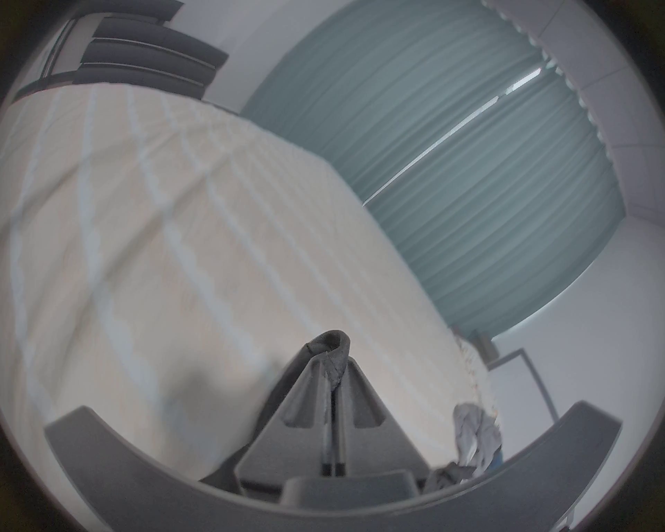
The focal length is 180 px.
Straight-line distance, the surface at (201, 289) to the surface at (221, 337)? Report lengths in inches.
1.7
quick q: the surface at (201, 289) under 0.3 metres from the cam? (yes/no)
yes
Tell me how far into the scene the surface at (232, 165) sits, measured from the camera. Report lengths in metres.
0.256
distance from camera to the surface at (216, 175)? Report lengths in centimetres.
21.2
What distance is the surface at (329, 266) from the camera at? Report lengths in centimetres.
31.4
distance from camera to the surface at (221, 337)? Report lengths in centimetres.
12.3
